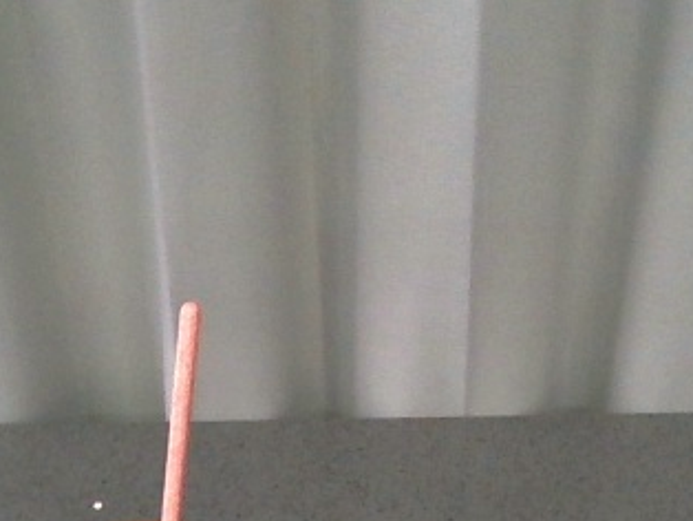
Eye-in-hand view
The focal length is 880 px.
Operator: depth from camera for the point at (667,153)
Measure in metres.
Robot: Its depth is about 0.584 m.
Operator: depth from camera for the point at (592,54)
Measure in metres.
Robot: Its depth is about 0.562 m.
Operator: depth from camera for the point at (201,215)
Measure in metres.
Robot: Its depth is about 0.582 m.
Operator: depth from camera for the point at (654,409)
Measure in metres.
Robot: Its depth is about 0.662 m.
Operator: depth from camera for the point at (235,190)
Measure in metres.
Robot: Its depth is about 0.579 m.
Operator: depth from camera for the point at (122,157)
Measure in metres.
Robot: Its depth is about 0.601 m.
